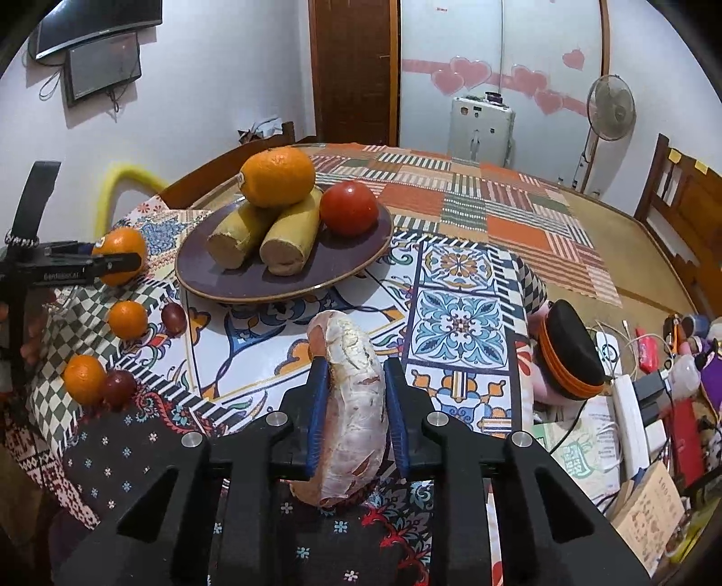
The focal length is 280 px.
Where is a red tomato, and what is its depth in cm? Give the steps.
Pixel: (349, 210)
Edges: (326, 226), (371, 191)
Span in pixels = sqrt((371 - 326)**2 + (226 - 191)**2) = 57 px
True span ~ 4.8 cm
Distance = focal length * true span / span in pixels = 280 * 4.8 / 57 = 23.6 cm
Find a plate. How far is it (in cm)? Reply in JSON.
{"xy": [334, 259], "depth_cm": 21.5}
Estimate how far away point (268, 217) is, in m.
0.227
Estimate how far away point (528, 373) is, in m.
0.147
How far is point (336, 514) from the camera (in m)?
0.100
